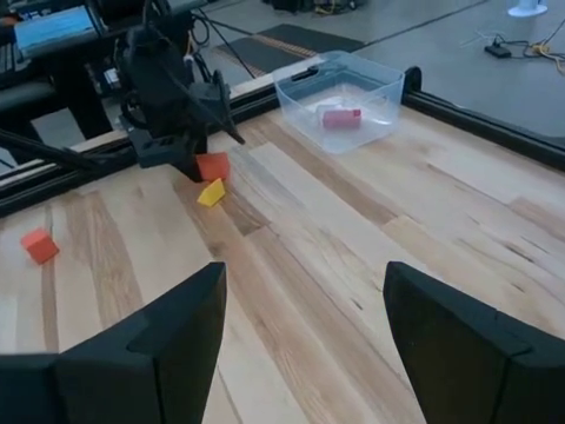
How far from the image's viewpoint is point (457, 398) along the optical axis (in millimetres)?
72

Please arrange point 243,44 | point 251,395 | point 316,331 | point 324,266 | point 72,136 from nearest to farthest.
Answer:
point 251,395 → point 316,331 → point 324,266 → point 72,136 → point 243,44

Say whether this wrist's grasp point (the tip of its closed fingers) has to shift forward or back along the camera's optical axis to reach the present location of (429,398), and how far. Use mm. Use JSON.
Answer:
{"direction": "back", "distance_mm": 27}

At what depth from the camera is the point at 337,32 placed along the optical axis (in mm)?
3791

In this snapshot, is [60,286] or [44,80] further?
[44,80]

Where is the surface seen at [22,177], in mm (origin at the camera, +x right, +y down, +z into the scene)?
(-442, -59, 630)

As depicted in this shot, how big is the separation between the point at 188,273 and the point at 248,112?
1.239 ft

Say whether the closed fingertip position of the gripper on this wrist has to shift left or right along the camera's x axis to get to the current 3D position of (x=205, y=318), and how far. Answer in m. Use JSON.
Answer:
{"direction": "left", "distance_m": 0.024}

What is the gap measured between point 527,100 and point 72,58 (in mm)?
2390

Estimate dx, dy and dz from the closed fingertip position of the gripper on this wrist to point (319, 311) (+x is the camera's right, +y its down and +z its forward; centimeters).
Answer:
(2.7, 7.4, 24.9)

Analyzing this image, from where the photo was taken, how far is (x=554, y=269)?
354mm

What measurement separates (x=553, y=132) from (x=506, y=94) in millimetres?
472

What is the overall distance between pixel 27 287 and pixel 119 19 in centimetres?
32.9

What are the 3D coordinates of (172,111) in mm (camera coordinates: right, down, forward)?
(-126, -115, 431)

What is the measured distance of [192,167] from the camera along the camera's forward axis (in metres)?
0.526

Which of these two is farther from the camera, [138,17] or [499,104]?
[499,104]

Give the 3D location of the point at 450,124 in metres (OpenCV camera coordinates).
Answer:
(0.250, -0.131, 0.575)

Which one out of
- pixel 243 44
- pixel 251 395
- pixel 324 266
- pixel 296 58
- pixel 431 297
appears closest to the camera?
pixel 431 297

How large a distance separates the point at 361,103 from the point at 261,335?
0.346m

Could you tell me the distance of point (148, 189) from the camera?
57.0 cm

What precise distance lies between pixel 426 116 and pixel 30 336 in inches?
23.85

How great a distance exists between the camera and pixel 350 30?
12.436 feet

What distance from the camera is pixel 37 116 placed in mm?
886

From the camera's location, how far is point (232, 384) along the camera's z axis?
315mm

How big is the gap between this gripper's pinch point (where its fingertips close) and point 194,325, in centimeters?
4.3

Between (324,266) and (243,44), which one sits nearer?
(324,266)

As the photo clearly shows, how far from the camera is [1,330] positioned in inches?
15.65
